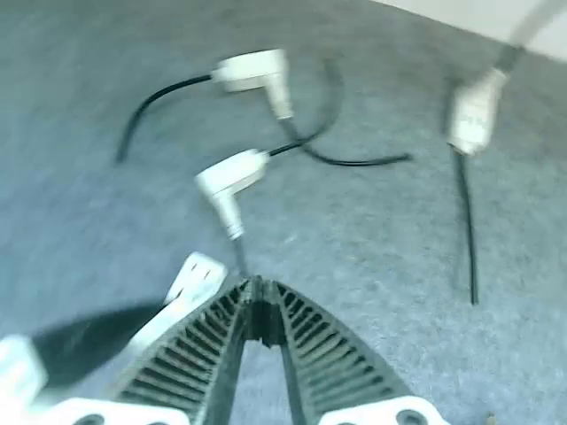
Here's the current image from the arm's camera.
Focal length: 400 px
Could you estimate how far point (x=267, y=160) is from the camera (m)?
0.352 m
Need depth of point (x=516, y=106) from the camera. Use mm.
376 mm
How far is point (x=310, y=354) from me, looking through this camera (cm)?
9.4 cm
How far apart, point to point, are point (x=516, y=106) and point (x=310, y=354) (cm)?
37.2 cm
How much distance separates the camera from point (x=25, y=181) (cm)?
33.6 cm
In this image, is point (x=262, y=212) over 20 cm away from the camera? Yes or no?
yes
